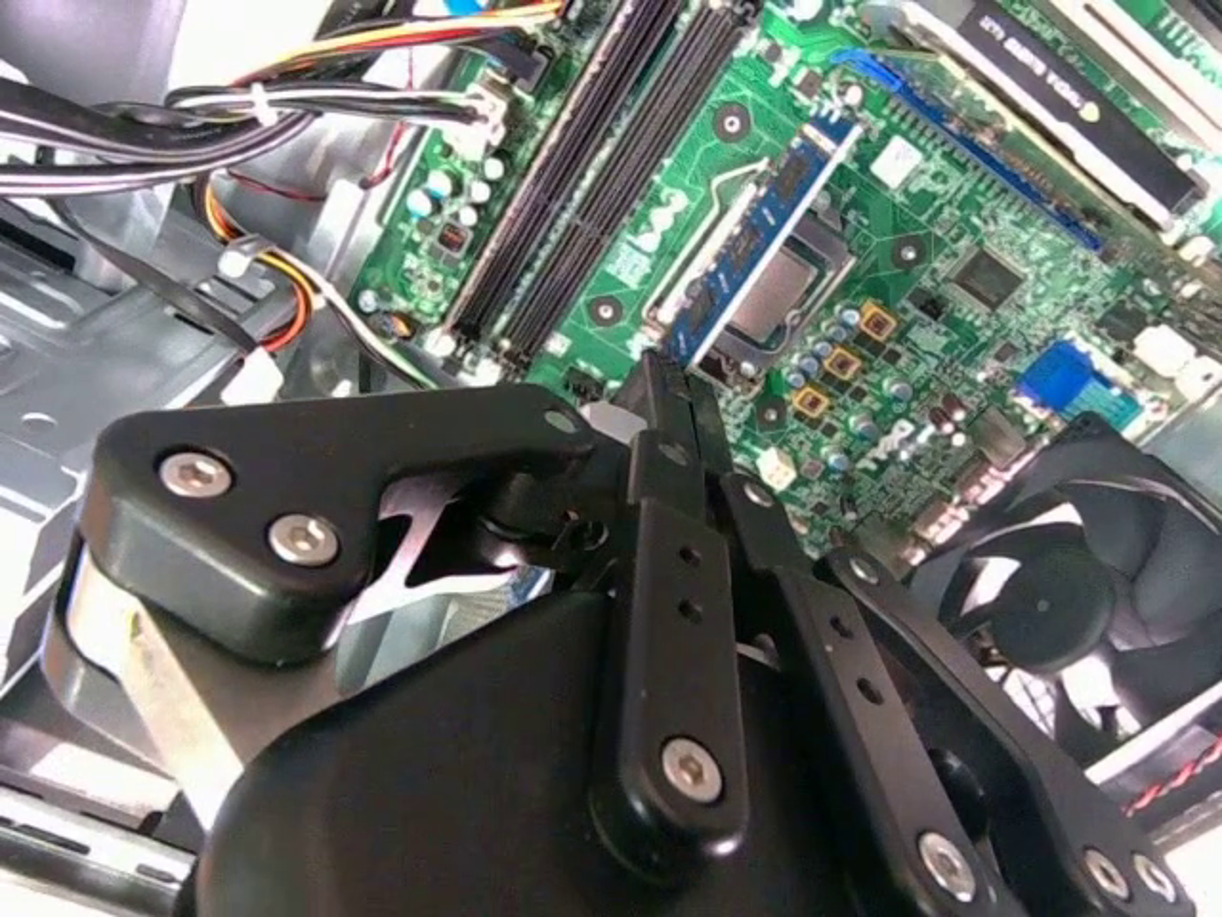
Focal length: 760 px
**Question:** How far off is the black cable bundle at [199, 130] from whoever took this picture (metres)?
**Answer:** 0.194

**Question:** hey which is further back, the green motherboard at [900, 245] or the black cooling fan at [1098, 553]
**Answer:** green motherboard

